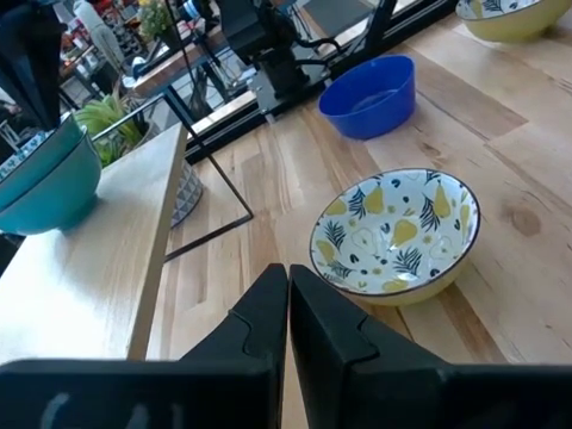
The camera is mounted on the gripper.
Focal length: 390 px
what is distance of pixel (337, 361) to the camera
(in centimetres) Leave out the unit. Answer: 6.5
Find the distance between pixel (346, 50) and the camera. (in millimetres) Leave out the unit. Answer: 637
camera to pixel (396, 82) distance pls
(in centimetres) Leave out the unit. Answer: 49.3
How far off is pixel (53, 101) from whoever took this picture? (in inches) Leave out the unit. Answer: 11.8
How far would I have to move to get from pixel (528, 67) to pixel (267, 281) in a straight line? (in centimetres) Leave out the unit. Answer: 45.2
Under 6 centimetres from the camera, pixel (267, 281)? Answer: No.
